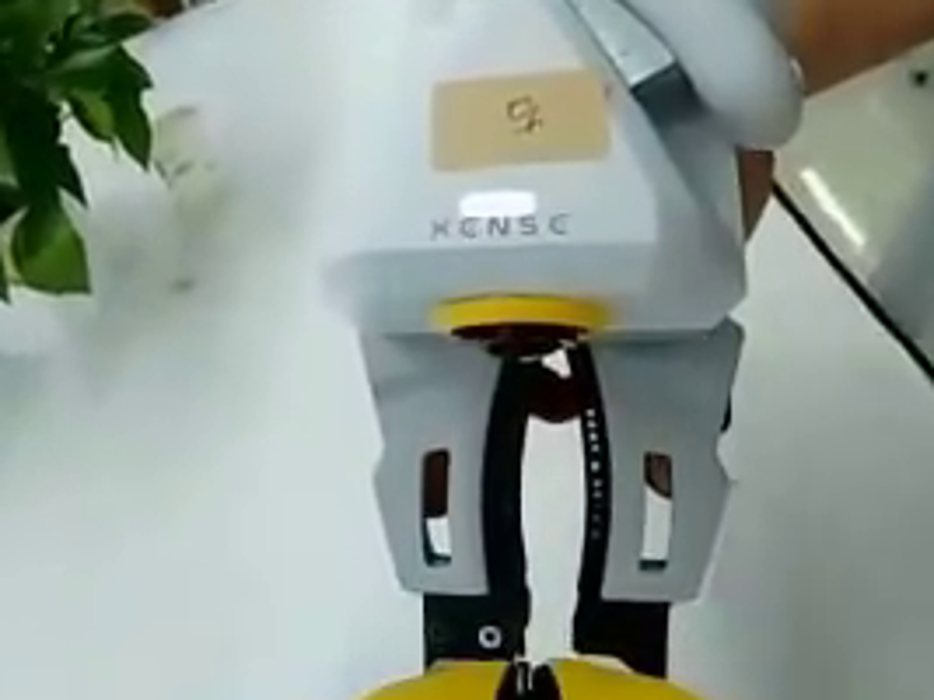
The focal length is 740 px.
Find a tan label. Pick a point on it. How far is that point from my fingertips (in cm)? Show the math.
Where the fingertips would meet: at (543, 675), depth: about 11.6 cm
Tan label: at (501, 117), depth: about 10.2 cm
Forward = object depth - fingertip depth = 10.2 - 11.6 = -1.4 cm
Right of the fingertips: about -0.6 cm
Down from the fingertips: about -8.8 cm
Straight-line distance = sqrt(forward^2 + right^2 + down^2) = sqrt((-1.4)^2 + (-0.6)^2 + (-8.8)^2) = 8.9 cm
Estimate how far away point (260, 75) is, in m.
0.945
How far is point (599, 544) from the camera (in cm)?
15.9
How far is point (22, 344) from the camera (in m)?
0.563
